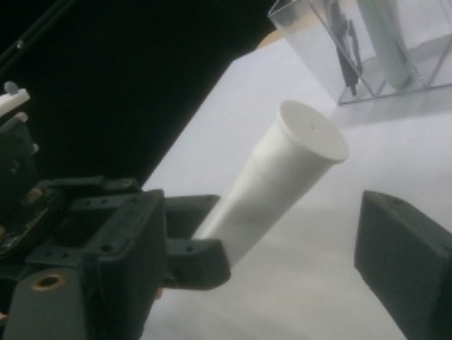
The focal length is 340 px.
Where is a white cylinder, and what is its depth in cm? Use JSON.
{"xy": [301, 146], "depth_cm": 10.0}
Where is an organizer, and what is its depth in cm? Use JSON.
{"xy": [380, 48], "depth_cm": 23.2}
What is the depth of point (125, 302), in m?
0.068
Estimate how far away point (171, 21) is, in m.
1.279
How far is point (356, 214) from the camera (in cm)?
22.0
